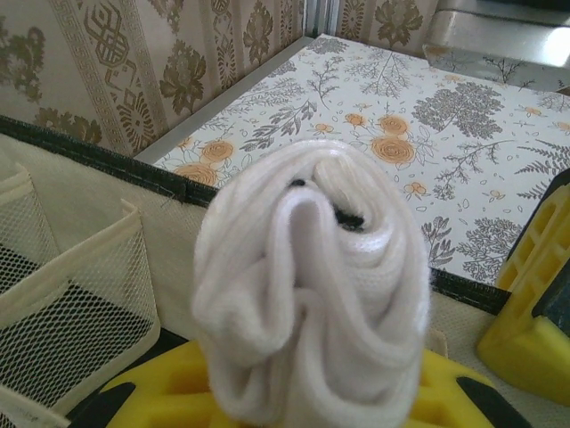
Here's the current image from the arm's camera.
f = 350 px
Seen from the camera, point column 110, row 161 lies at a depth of 13 cm.
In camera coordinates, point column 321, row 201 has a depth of 6 cm.
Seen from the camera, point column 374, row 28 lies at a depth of 52 cm.
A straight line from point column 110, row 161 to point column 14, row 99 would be 15 cm long.
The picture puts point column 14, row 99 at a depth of 22 cm.
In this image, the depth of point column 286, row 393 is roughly 5 cm.
